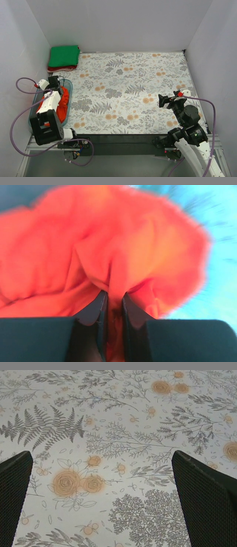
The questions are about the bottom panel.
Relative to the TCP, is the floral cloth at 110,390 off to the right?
yep

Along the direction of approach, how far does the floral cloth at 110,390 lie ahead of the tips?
around 285 millimetres

